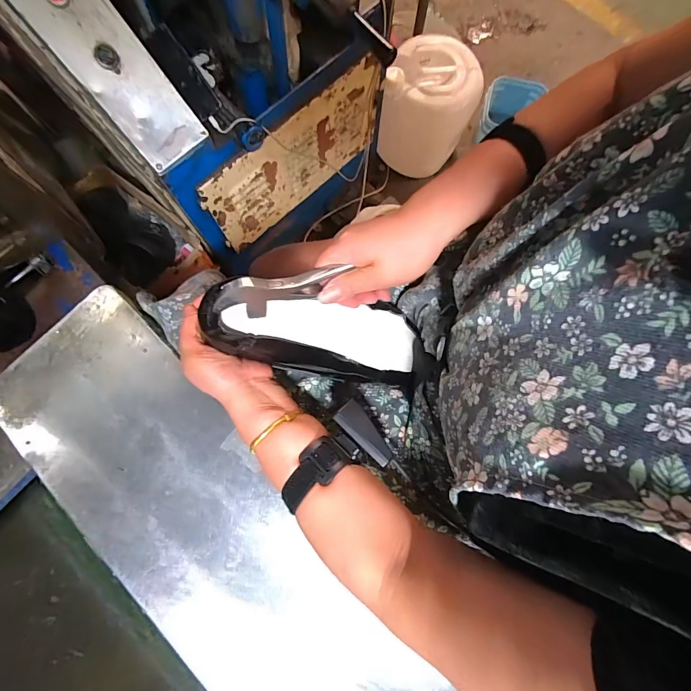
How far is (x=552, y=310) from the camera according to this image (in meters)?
0.206

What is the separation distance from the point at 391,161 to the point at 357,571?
1.409 m

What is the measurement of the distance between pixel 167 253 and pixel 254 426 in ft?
2.736

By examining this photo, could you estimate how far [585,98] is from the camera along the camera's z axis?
306 mm

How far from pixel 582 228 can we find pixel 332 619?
47.5 cm

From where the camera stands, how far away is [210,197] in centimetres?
83.3

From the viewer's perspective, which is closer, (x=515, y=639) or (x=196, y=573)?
(x=515, y=639)

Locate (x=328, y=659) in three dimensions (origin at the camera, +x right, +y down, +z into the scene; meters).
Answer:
(-0.020, 0.363, 0.428)

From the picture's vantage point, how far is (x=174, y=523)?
18.22 inches

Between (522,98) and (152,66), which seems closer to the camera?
(152,66)

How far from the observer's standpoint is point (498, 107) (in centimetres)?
143.3

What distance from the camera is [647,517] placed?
134mm

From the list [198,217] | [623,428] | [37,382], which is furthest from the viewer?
[198,217]

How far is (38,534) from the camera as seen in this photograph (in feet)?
1.599

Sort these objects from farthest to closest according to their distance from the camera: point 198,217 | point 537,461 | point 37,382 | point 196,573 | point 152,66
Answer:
point 198,217 → point 152,66 → point 37,382 → point 196,573 → point 537,461

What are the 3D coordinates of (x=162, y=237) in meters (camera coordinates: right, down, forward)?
(-0.499, -0.293, 1.007)

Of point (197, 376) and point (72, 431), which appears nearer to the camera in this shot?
point (197, 376)

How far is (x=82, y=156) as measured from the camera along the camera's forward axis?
114.7cm

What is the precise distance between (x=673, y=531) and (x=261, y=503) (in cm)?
42.7

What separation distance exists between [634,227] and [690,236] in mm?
24

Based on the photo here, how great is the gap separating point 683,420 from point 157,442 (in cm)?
51.4

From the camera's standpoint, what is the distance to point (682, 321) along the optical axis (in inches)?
5.76

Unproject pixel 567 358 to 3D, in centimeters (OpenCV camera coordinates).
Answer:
(11.4, 0.7, 19.0)
